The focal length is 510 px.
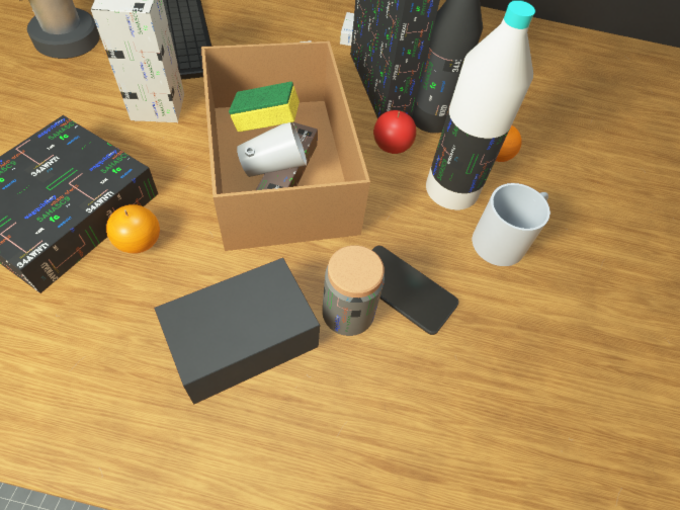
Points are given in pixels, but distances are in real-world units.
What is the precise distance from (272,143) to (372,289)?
0.933 ft

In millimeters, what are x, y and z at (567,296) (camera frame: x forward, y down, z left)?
(732, 61, -329)

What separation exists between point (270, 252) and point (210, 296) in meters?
0.144

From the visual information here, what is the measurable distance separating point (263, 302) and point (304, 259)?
13.4 centimetres

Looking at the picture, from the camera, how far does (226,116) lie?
88.0 cm

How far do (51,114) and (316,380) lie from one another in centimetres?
63.0

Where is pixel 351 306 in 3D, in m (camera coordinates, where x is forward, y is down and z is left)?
(0.600, 0.060, -0.014)

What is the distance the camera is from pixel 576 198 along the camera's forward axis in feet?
2.748

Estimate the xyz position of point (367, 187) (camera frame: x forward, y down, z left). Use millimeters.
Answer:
(676, -89, -37)

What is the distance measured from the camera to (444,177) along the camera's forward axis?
0.762 meters

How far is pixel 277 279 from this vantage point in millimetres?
638

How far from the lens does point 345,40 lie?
3.314 feet

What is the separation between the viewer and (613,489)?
0.592m

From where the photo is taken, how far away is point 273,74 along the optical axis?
853 mm

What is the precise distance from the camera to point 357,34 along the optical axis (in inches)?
36.71

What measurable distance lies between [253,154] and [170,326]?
27.6 cm

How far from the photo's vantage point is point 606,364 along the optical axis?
0.678 metres

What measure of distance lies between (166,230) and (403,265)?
34.6 cm
